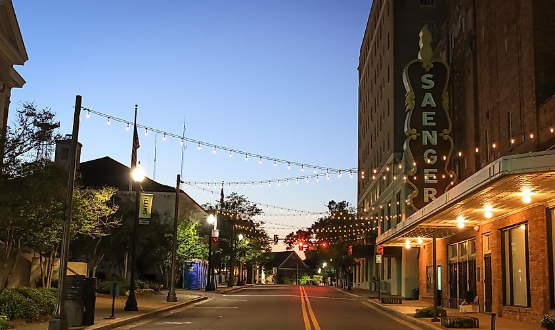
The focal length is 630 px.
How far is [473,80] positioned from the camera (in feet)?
97.6

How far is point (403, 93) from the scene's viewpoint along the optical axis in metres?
53.4

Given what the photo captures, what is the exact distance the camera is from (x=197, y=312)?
1070 inches

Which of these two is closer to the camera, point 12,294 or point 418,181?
point 12,294

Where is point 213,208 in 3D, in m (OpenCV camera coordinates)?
(-7.99, 5.39, 79.06)

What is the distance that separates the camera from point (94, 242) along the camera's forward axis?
3638 cm

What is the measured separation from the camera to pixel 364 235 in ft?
200

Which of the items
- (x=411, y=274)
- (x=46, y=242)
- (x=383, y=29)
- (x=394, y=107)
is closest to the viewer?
(x=46, y=242)

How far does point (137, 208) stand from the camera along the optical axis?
25250 millimetres

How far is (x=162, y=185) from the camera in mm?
58469

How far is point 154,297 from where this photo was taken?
37000 mm

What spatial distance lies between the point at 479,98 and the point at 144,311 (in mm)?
17406

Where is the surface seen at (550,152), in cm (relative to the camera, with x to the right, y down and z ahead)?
(589, -26, 1360)

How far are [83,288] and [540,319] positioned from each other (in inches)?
573

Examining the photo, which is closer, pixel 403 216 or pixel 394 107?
pixel 403 216

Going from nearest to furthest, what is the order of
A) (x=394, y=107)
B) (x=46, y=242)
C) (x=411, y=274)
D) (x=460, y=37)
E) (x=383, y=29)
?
(x=46, y=242)
(x=460, y=37)
(x=411, y=274)
(x=394, y=107)
(x=383, y=29)

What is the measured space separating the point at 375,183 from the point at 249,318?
40.2m

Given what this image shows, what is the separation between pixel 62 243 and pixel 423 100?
21.6m

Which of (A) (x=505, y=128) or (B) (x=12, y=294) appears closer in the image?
(B) (x=12, y=294)

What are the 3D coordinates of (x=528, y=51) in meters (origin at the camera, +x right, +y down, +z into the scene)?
(9.03, -4.08, 22.70)

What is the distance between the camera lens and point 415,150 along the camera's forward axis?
1283 inches

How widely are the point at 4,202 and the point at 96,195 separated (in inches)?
403

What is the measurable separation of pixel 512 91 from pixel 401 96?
29.3m
